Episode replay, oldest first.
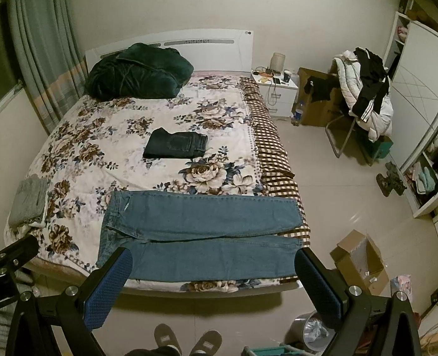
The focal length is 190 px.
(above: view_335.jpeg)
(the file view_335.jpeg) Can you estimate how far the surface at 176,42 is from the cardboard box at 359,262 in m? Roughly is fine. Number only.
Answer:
2.5
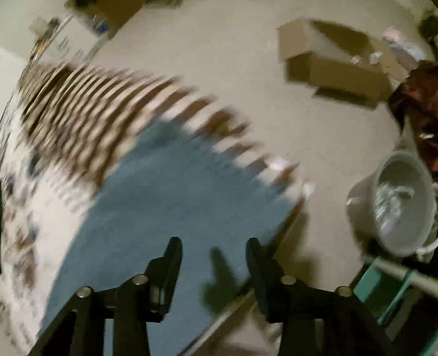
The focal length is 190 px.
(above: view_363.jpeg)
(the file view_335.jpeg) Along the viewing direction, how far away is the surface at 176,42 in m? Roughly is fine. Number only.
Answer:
1.5
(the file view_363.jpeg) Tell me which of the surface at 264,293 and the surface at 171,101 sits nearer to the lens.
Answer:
surface at 264,293
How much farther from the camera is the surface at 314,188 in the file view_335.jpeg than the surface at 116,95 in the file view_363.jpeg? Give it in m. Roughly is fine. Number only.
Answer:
1.2
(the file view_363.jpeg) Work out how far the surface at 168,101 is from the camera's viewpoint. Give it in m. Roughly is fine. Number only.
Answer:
0.3
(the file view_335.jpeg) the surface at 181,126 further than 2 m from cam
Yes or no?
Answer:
no
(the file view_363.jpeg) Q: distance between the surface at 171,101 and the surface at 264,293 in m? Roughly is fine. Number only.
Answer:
0.3
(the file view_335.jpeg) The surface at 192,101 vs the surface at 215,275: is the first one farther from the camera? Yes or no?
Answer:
yes
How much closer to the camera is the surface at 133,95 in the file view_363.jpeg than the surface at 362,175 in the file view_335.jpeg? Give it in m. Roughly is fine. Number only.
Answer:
1.4
